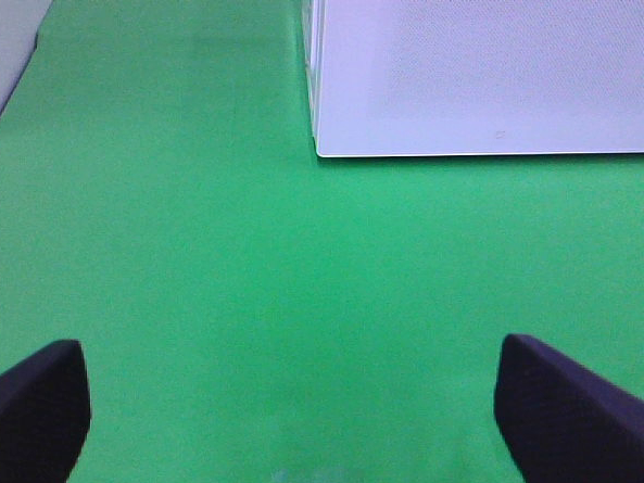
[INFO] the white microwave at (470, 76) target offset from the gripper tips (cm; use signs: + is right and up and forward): (16.6, 3.5, 40.5)
